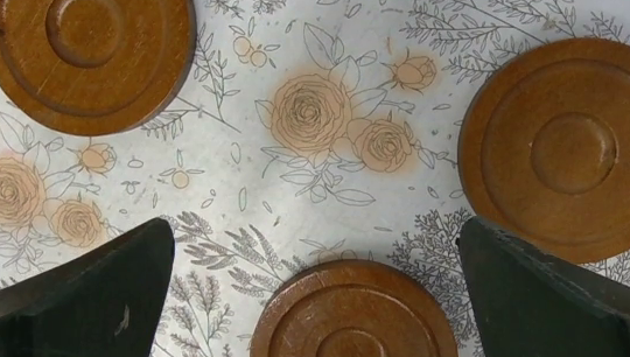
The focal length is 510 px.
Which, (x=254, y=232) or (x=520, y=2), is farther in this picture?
(x=254, y=232)

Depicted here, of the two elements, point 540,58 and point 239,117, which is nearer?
point 540,58

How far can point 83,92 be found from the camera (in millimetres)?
257

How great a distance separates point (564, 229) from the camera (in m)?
0.25

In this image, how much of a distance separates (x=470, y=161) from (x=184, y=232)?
154 millimetres

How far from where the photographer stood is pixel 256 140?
26.2 cm

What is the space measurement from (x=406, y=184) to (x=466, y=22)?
85 mm

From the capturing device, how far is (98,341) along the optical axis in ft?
0.33

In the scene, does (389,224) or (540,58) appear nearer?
(540,58)

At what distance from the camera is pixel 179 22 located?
245 mm

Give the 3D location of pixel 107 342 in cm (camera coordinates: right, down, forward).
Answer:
(-4.3, 3.4, 10.5)

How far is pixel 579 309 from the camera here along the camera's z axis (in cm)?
8.2

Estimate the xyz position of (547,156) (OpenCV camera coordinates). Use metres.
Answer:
(0.114, -0.011, 0.244)

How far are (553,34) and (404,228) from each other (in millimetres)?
120

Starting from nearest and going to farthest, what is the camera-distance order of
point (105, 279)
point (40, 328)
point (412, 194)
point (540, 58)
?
point (40, 328)
point (105, 279)
point (540, 58)
point (412, 194)

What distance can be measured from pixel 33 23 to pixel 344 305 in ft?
0.70

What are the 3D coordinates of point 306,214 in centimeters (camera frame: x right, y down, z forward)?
(-0.5, 1.9, 26.7)

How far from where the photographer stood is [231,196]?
0.880 feet

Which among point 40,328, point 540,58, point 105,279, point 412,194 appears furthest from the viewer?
point 412,194

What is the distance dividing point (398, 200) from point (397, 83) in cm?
6.0

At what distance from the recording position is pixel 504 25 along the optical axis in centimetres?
24.2

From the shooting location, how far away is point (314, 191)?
26.4 centimetres

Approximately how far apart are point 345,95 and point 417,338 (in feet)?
0.43
